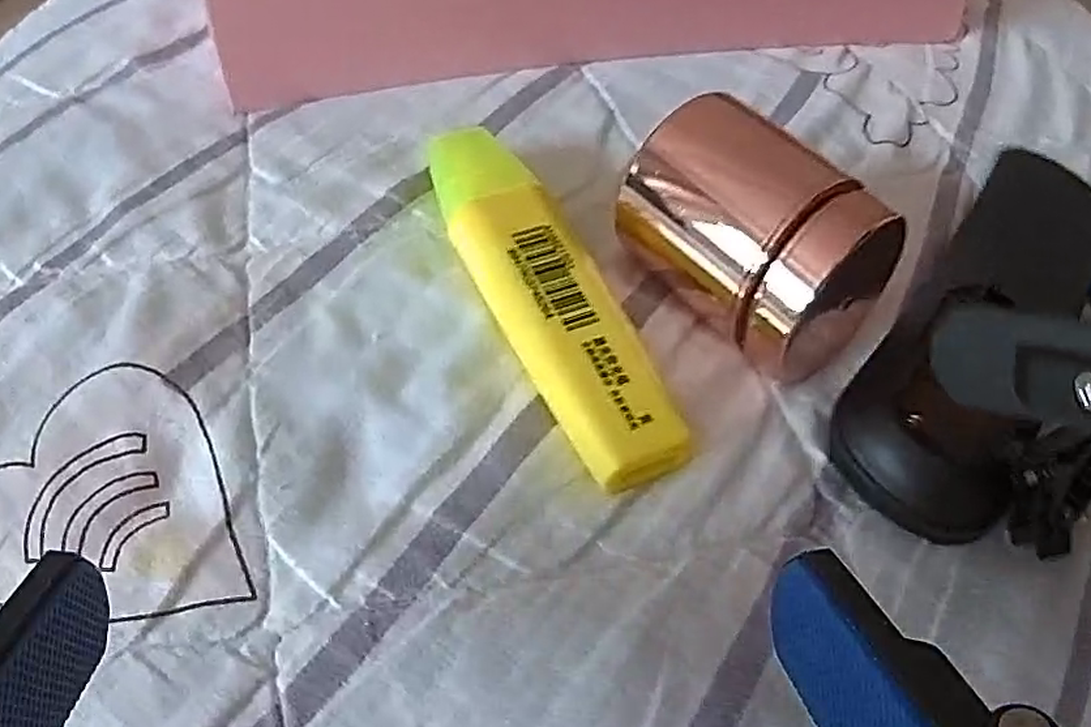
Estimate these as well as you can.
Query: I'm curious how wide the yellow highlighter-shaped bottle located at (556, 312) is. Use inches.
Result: 1.0
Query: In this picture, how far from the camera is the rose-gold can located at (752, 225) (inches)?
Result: 6.0
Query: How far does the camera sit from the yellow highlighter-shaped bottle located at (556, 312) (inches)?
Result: 6.4
